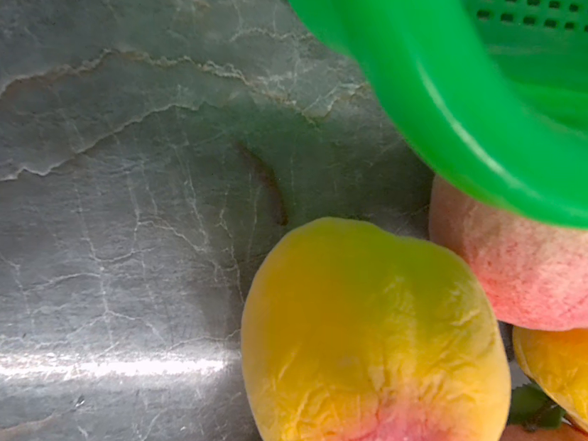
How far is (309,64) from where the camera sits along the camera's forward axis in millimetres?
162

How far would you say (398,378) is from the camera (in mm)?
118

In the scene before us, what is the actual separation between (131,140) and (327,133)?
0.069 metres

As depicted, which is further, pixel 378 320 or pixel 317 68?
pixel 317 68

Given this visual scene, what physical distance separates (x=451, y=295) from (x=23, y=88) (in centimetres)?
12.6

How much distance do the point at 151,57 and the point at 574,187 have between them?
0.111 m

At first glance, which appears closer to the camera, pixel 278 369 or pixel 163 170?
pixel 278 369

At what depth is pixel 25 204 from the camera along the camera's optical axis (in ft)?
0.426

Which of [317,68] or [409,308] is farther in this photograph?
[317,68]

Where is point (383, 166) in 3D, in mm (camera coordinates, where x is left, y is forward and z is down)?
(-33, 186, -19)

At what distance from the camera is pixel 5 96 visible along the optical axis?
0.122 meters

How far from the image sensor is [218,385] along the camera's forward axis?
0.569 feet

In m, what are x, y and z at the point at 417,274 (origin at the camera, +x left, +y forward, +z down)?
(-0.031, 0.128, 0.013)

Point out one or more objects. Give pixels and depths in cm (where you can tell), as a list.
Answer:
- basket [365,48]
- blushed peach [373,359]: 11.8 cm

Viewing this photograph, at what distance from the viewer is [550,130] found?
0.080m

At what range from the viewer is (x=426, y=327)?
0.122 meters

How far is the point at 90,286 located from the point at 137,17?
3.04 inches

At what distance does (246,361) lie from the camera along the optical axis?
135 mm
